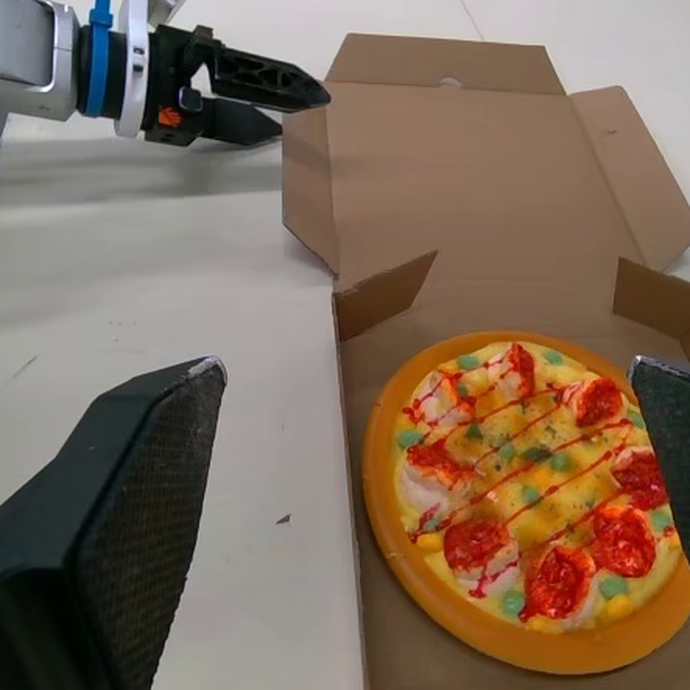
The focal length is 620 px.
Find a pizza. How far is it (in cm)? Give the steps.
Pixel: (530, 483)
Edges: (482, 350), (575, 629)
Apparent size = √((575 − 482)² + (629 − 350)²) = 294 px
Actual size ≈ 13.7 cm
Depth = focal length × actual size ÷ apparent size = 620 × 13.7 ÷ 294 = 28.9 cm
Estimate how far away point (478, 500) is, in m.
0.27
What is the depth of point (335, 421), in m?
0.31
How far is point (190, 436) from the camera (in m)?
0.09
